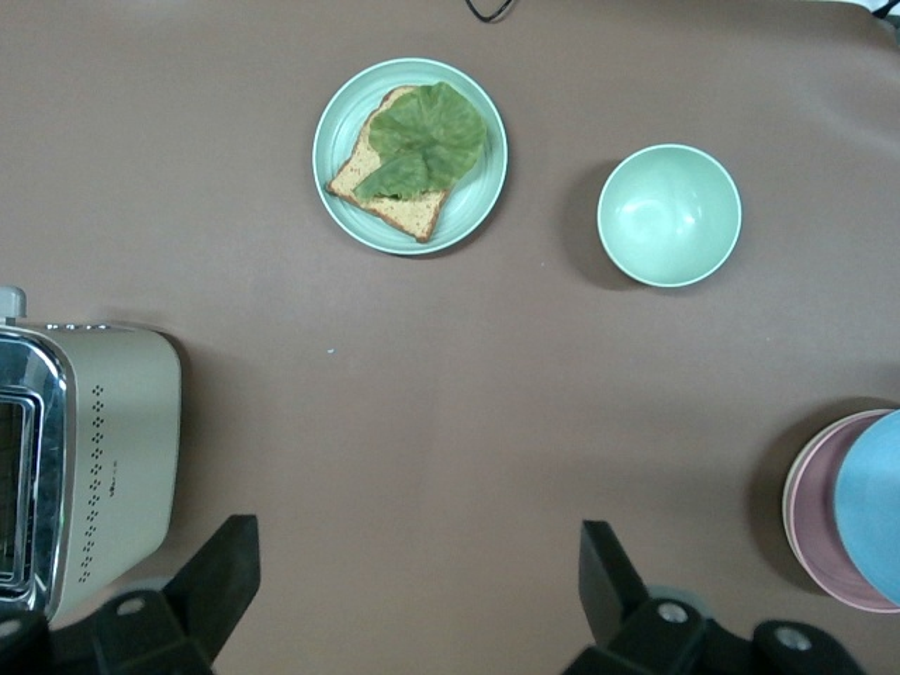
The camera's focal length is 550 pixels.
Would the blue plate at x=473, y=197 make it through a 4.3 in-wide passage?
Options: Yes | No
No
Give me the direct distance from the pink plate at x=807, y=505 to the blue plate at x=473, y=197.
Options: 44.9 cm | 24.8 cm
44.9 cm
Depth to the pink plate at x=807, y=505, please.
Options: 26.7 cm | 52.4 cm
52.4 cm
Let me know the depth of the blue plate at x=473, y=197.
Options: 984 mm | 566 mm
566 mm
